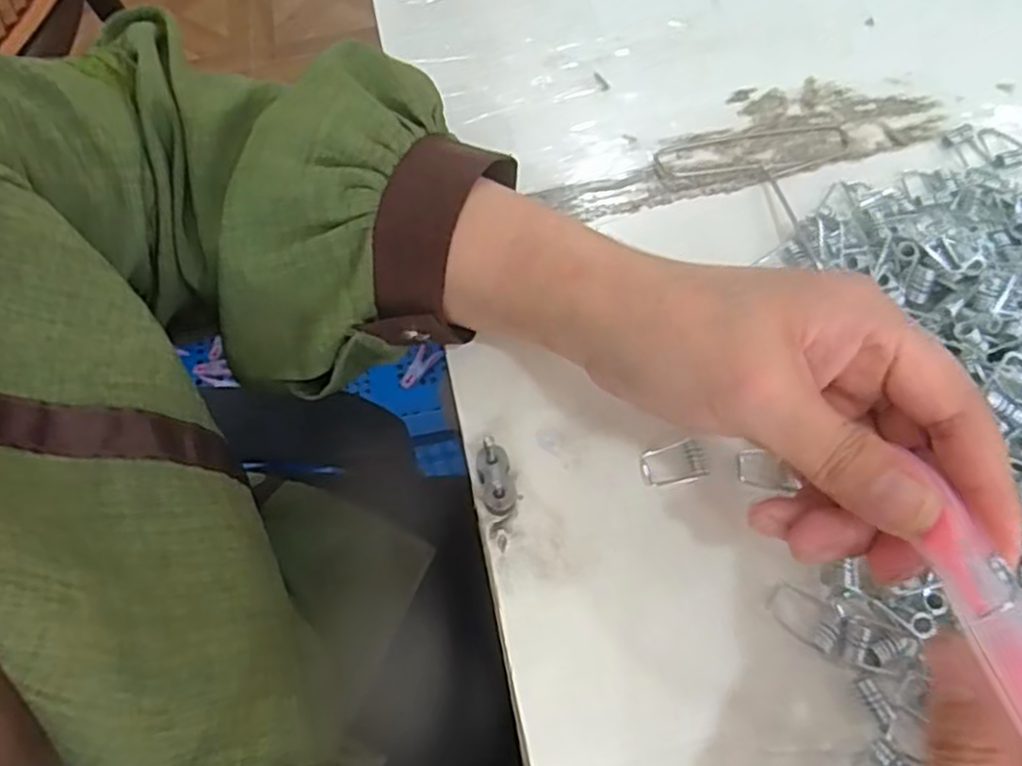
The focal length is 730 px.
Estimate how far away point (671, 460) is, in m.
0.266
